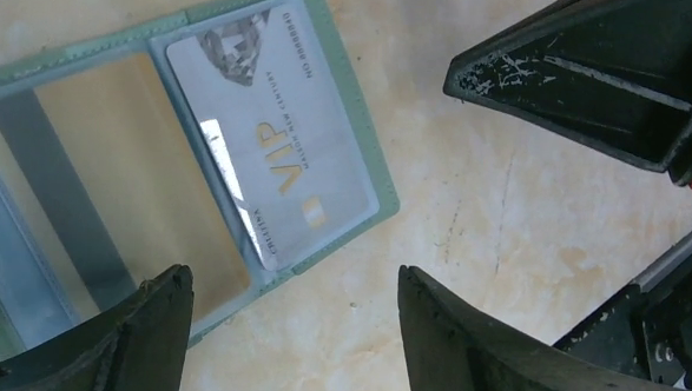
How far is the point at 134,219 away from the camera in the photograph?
0.499 feet

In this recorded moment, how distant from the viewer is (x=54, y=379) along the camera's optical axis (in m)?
0.065

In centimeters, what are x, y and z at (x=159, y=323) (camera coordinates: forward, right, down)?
(10.9, -4.1, 2.8)

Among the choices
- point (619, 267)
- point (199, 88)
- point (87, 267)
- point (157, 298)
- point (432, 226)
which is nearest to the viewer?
point (157, 298)

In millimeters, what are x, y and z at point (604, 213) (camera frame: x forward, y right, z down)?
(346, 166, 12)

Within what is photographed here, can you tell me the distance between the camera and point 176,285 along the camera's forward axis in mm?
127

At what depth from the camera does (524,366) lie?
7.9cm

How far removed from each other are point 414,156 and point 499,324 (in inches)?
5.67

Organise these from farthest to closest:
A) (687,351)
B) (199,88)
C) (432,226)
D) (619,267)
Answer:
(687,351) → (619,267) → (432,226) → (199,88)

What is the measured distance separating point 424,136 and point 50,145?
16.2 cm

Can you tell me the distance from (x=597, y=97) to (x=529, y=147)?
0.354 ft

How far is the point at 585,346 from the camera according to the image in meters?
0.332

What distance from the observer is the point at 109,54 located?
5.92 inches

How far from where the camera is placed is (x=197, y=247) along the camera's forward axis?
165 millimetres

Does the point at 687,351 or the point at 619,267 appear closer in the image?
the point at 619,267

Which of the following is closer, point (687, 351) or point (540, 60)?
point (540, 60)

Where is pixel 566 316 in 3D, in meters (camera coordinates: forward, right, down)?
(0.321, 0.133, 0.074)

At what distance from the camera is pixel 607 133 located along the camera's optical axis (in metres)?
0.193

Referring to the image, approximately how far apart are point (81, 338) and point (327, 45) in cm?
15.2

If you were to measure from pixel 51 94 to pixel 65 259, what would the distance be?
4.8 centimetres

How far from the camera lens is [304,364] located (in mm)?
204

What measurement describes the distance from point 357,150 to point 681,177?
0.362 ft
